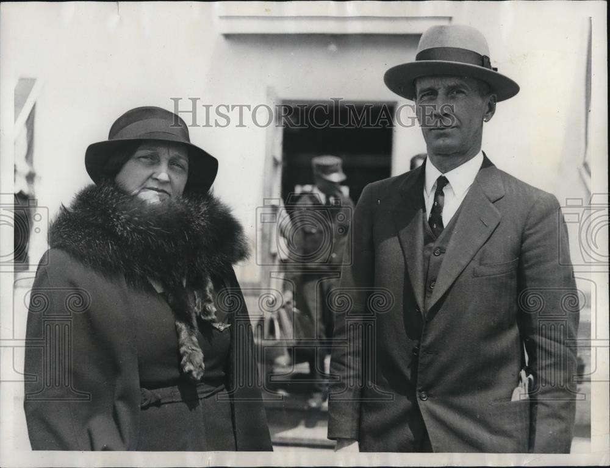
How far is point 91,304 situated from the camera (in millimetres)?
2775

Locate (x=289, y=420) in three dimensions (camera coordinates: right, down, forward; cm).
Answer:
(-7, 85, 296)

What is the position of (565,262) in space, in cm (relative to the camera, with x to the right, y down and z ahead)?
(115, 13, 286)

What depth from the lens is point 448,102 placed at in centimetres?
279

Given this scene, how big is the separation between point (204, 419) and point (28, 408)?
82cm

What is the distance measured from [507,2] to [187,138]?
1.57 m

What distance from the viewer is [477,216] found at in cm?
275

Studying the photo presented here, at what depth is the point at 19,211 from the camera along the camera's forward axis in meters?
2.95

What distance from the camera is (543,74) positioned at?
116 inches

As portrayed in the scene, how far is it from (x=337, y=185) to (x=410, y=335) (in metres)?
0.74

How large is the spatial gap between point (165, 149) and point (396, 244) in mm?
1093

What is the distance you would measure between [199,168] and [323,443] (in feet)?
4.55

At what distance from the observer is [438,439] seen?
2.76 meters

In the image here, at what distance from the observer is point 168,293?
2.74m

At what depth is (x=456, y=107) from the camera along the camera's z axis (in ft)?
9.18

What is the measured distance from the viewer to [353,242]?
9.47 feet

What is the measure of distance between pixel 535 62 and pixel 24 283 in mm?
2536

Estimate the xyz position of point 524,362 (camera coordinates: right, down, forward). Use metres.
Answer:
(0.94, 0.55, 2.77)
